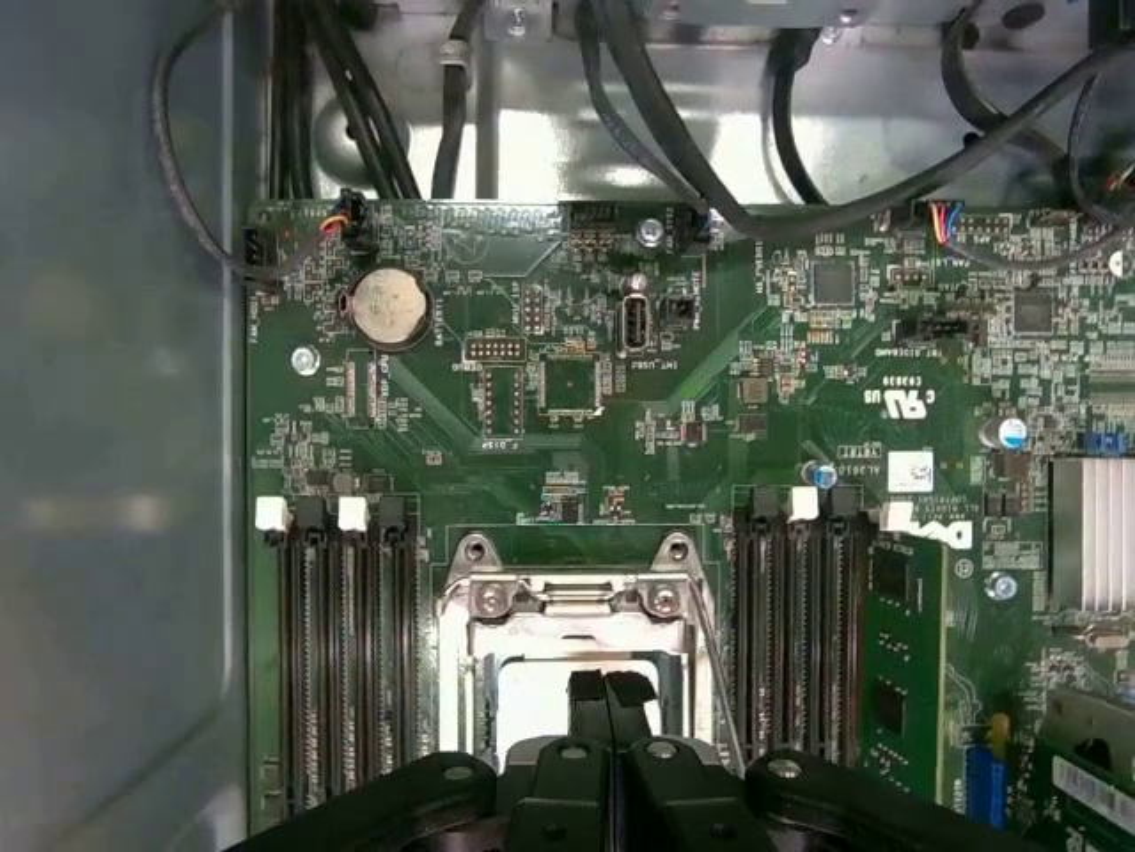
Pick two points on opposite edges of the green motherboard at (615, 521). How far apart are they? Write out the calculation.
Real size ≈ 22.7 cm
Opposite edges: (254, 516), (1121, 530)
Size in pixels = sqrt((1121 - 254)^2 + (530 - 516)^2) = 867 px
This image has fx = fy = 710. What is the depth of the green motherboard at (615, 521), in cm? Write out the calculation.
Depth = focal length * real size / size in pixels = 710 * 22.7 / 867 = 18.6 cm
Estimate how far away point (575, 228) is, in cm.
19.4
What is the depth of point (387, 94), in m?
0.21
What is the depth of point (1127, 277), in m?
0.20
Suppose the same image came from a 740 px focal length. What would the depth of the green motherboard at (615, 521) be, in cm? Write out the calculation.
Depth = focal length * real size / size in pixels = 740 * 22.7 / 867 = 19.4 cm
